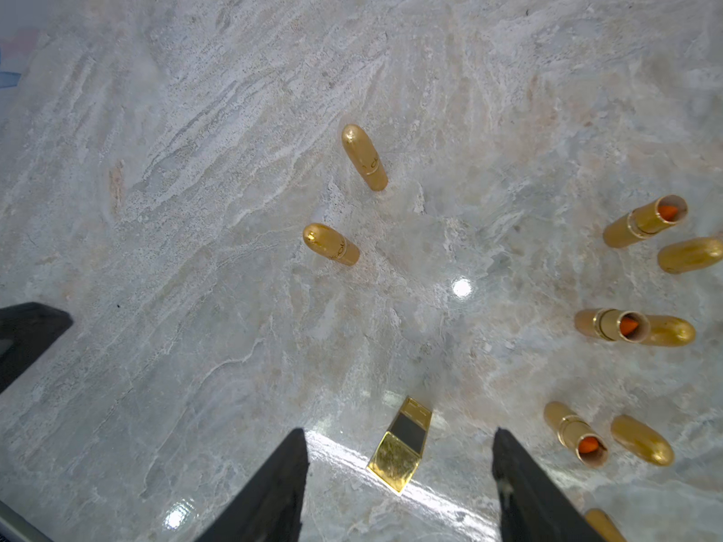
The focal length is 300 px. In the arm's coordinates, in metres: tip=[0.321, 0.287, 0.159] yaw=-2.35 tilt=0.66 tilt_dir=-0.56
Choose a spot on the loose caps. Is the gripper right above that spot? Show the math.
Loose caps: at (692, 254)
Going straight down, the gripper lands at: (437, 376)
Gap right in the picture ≈ 0.164 m
Gap up in the picture ≈ 0.077 m
Picture right, in the arm's axes = (cos(yaw), sin(yaw)) = (cos(-2.35), sin(-2.35)) = (-0.703, -0.711)
Picture up, in the arm's axes = (-sin(yaw), cos(yaw)) = (0.711, -0.703)
Move = gap right · picture right + gap up · picture up = 0.164 · (-0.703, -0.711) + 0.077 · (0.711, -0.703) = (-0.061, -0.171) m
New position = tip + move = (0.321, 0.287) + (-0.061, -0.171) = (0.260, 0.116) m
Length of the move = √((-0.061)² + (-0.171)²) = 0.182 m
Lined up (within 0.02 m)? 0.182 ≥ 0.02, so no
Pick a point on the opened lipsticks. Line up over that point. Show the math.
Opened lipsticks: at (644, 220)
Going straight down, the gripper lands at: (437, 376)
Gap right in the picture ≈ 0.129 m
Gap up in the picture ≈ 0.094 m
Picture right, in the arm's axes = (cos(yaw), sin(yaw)) = (cos(-2.35), sin(-2.35)) = (-0.703, -0.711)
Picture up, in the arm's axes = (-sin(yaw), cos(yaw)) = (0.711, -0.703)
Move = gap right · picture right + gap up · picture up = 0.129 · (-0.703, -0.711) + 0.094 · (0.711, -0.703) = (-0.024, -0.158) m
New position = tip + move = (0.321, 0.287) + (-0.024, -0.158) = (0.297, 0.129) m
Length of the move = √((-0.024)² + (-0.158)²) = 0.160 m
Lined up to begin with (within 0.02 m)? 0.160 ≥ 0.02, so no
